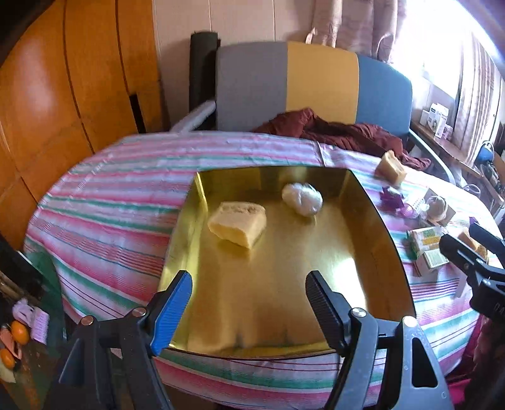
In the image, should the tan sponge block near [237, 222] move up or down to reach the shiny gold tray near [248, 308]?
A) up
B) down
B
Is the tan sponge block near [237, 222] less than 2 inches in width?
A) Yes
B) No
B
